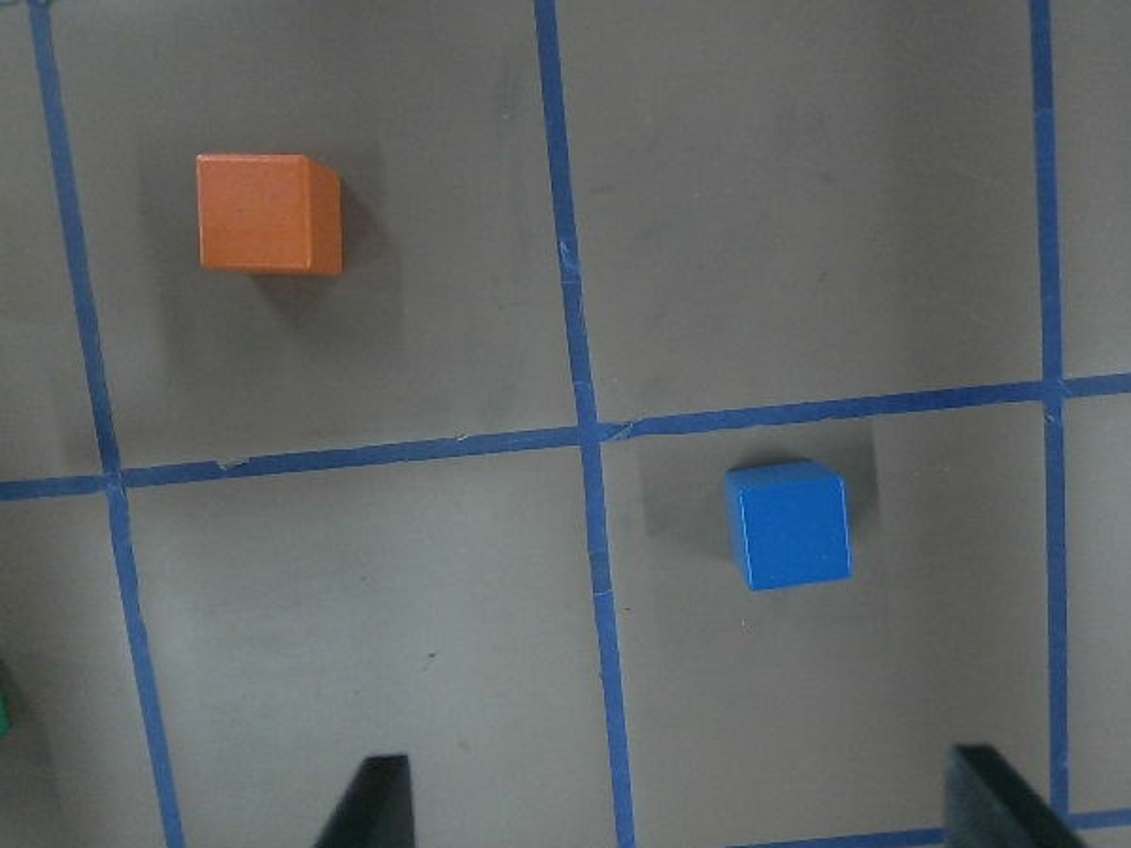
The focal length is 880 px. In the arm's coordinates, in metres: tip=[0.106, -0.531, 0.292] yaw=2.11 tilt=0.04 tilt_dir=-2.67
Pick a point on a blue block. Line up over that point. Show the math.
Blue block: at (786, 508)
Going straight down, the gripper lands at: (631, 523)
Error right in the image ≈ 0.070 m
Error up in the image ≈ 0.013 m
Image right, in the arm's axes = (cos(yaw), sin(yaw)) = (cos(2.11), sin(2.11)) = (-0.513, 0.858)
Image up, in the arm's axes = (-sin(yaw), cos(yaw)) = (-0.858, -0.513)
Move = error right × image right + error up × image up = 0.070 × (-0.513, 0.858) + 0.013 × (-0.858, -0.513) = (-0.047, 0.053) m
New position = tip + move = (0.106, -0.531) + (-0.047, 0.053) = (0.059, -0.478) m
Length of the move = √((-0.047)² + 0.053²) = 0.071 m
Already lined up (within 0.02 m)? 0.071 ≥ 0.02, so no
